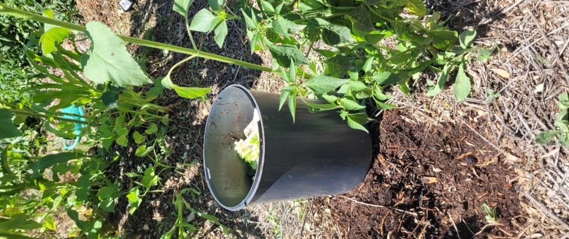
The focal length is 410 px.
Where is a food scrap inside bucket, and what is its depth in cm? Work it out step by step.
Location: (250, 144)
Edge pixels: (253, 178), (255, 109)
Apparent span = √((255 − 253)² + (178 − 109)²) = 69 px
Physical span ≈ 17.4 cm
Distance from the camera = focal length × physical span / apparent span = 410 × 17.4 / 69 = 103.4 cm
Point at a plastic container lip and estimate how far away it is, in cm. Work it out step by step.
Location: (260, 152)
Edge pixels: (236, 210), (244, 86)
Apparent span = √((244 − 236)² + (210 − 86)²) = 124 px
Physical span ≈ 25.4 cm
Distance from the camera = focal length × physical span / apparent span = 410 × 25.4 / 124 = 84.0 cm
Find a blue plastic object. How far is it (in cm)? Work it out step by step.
Location: (76, 125)
Edge pixels: (72, 149), (74, 104)
Apparent span = √((74 − 72)² + (149 − 104)²) = 45 px
Physical span ≈ 16.7 cm
Distance from the camera = focal length × physical span / apparent span = 410 × 16.7 / 45 = 152.2 cm
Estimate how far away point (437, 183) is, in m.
0.905
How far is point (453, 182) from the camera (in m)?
0.879
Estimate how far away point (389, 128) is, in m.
0.972
